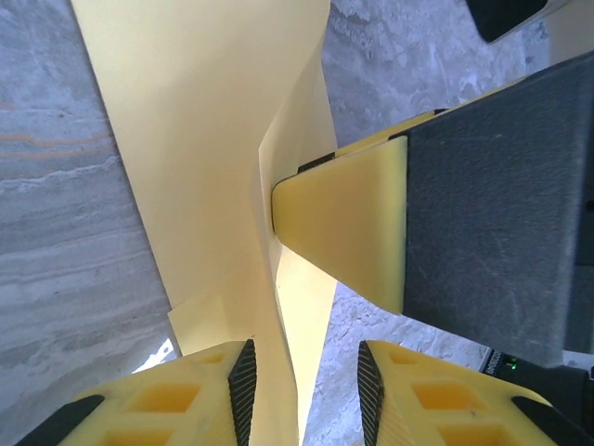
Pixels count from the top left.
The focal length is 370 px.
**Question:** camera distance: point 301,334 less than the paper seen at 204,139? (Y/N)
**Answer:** N.

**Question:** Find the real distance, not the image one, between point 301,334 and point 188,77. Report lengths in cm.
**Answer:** As the crow flies, point 301,334 to point 188,77 is 10.1 cm.

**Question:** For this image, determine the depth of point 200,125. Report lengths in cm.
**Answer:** The range from the camera to point 200,125 is 11.3 cm.

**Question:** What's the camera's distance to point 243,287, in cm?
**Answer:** The camera is separated from point 243,287 by 12.5 cm.

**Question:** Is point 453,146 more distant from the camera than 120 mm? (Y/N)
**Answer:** N.

